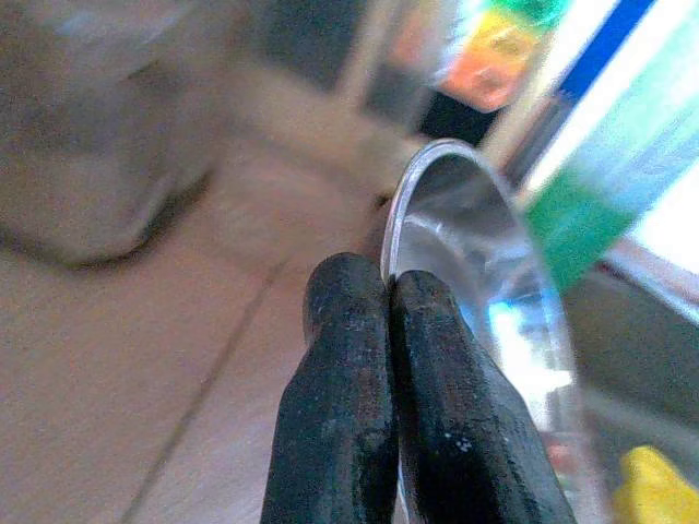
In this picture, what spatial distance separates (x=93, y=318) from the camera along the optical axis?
0.177 metres

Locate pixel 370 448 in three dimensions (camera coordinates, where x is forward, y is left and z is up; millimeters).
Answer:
(54, -2, -23)

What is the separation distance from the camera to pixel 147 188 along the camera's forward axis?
0.591ft

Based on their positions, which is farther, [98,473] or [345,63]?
[345,63]

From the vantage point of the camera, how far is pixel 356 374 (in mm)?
61

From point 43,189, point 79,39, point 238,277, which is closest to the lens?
point 79,39

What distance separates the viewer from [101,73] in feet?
0.447

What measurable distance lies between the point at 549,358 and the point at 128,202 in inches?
7.66

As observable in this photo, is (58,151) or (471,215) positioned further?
(471,215)

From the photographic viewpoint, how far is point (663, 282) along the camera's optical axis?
41.4 cm

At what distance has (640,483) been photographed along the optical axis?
37.7cm

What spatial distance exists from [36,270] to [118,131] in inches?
3.03

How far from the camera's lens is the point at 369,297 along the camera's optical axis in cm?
8.1

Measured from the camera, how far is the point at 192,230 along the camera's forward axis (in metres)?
0.227

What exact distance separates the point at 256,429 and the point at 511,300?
13.2cm

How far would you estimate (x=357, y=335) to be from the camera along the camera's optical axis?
6.7 cm

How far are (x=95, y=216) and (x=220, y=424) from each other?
0.093 metres

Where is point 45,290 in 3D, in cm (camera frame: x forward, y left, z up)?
(17.7, 12.5, -1.1)

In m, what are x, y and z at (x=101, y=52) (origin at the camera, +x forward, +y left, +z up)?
(0.134, 0.077, 0.065)

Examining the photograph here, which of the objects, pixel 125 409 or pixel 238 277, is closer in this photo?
pixel 125 409

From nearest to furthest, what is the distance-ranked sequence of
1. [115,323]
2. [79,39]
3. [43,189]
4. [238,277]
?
[79,39] < [43,189] < [115,323] < [238,277]

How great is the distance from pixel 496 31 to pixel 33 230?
225 millimetres

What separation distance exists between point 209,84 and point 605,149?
207mm
